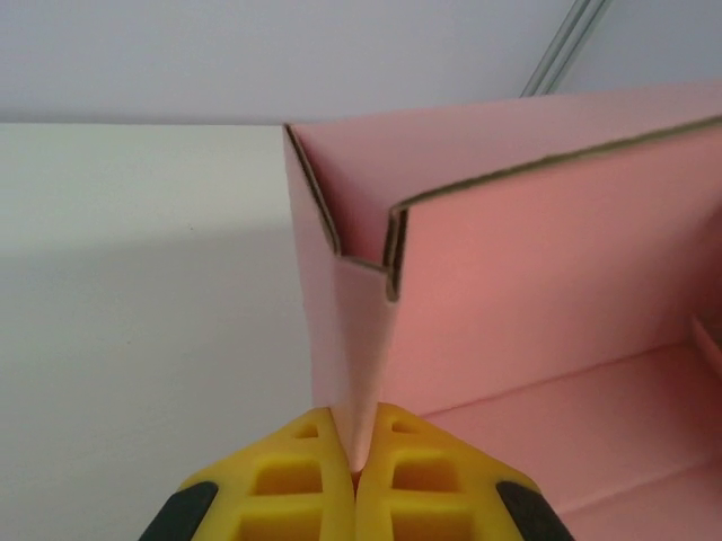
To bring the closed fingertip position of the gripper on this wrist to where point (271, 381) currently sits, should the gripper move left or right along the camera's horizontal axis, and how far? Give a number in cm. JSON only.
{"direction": "left", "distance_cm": 6.4}

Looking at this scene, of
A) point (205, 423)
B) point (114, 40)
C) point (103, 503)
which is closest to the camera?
point (103, 503)

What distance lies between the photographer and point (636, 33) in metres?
0.615

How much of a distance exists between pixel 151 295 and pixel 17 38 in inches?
10.74

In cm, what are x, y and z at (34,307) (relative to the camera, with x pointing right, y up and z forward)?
(-22.1, -2.5, 29.9)

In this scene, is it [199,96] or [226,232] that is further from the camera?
[199,96]

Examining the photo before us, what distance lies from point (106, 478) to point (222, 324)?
125 mm

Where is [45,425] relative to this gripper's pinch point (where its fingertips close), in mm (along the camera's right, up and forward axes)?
(-182, -55, 160)

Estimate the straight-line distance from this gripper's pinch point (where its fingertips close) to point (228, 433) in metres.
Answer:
0.220

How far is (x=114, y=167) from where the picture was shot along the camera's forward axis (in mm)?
419

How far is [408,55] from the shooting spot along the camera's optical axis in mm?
592

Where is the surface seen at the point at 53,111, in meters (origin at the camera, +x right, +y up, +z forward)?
(-0.309, 0.162, 0.445)

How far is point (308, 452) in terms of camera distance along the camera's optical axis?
0.073 m

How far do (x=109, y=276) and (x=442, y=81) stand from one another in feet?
1.750

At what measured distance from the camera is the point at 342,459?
7.0cm

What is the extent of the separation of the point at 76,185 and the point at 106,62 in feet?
0.458

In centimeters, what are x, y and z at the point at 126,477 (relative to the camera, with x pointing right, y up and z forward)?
(-13.1, -11.7, 24.9)

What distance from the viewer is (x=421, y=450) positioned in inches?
2.86

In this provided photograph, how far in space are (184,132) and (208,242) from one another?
0.175m

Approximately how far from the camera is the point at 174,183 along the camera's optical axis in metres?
0.429

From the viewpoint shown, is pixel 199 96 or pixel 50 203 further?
pixel 199 96

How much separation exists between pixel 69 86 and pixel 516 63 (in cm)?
61.5

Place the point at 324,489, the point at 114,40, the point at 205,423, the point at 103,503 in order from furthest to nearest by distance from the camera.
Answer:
the point at 114,40, the point at 205,423, the point at 103,503, the point at 324,489

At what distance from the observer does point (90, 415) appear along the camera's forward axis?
265mm

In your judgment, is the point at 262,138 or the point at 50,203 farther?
the point at 262,138

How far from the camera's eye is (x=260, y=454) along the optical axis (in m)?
0.072

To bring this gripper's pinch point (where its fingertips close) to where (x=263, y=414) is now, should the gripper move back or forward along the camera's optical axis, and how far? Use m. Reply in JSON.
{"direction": "forward", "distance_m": 0.206}
